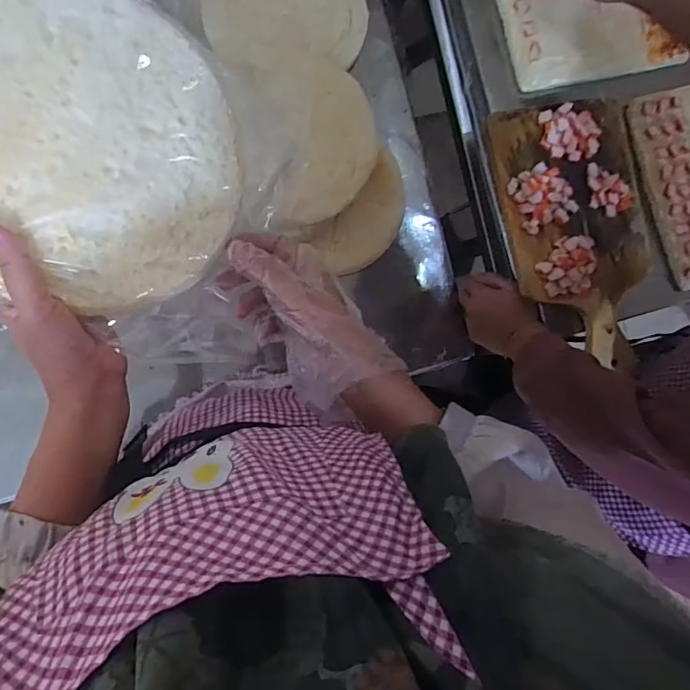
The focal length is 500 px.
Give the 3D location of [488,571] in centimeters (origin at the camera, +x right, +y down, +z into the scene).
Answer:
(6.1, 9.6, 21.3)

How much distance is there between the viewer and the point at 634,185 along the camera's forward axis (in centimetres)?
62.3

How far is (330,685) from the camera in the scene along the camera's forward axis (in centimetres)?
15.7

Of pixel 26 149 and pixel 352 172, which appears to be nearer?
pixel 26 149

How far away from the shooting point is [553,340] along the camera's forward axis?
543mm

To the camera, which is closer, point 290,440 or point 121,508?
point 121,508

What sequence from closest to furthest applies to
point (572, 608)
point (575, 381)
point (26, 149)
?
point (572, 608) → point (26, 149) → point (575, 381)

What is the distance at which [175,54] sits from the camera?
325 mm

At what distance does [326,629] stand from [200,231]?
27.1 centimetres

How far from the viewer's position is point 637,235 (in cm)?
61.5

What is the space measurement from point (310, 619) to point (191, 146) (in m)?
0.300

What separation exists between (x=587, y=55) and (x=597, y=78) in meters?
0.032

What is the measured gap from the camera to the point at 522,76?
60.6 cm

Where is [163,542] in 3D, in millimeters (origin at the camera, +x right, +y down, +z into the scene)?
(-77, 84, 212)

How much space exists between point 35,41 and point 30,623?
31.3cm

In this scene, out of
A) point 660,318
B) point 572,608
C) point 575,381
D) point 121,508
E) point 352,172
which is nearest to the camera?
point 572,608

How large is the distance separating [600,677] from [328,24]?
70.1 centimetres

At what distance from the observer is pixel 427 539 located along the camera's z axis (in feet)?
0.724

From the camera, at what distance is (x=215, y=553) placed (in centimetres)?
20.5

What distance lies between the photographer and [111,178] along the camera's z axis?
328 millimetres

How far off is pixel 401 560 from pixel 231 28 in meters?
0.640

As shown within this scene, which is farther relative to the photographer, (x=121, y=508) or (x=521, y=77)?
(x=521, y=77)

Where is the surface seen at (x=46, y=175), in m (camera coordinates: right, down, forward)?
(-0.187, -0.106, 0.313)
